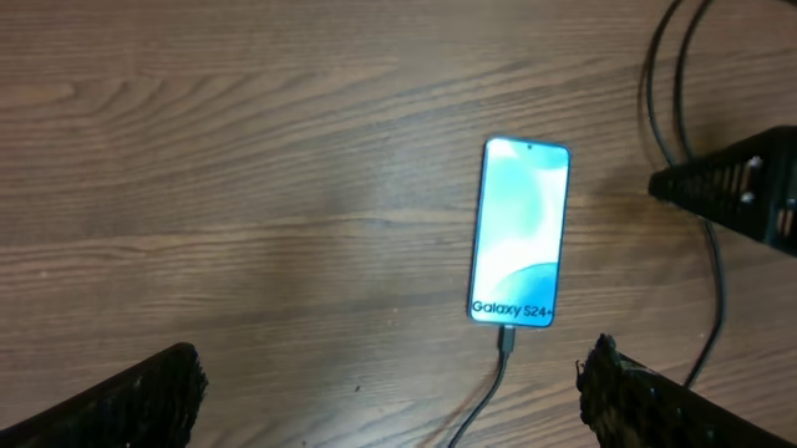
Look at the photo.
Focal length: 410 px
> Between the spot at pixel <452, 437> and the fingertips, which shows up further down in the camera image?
the spot at pixel <452, 437>
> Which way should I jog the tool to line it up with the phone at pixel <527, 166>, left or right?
right
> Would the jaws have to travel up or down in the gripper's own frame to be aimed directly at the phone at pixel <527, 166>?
down
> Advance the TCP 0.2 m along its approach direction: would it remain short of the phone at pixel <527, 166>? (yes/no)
yes
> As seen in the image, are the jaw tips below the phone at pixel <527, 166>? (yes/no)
yes
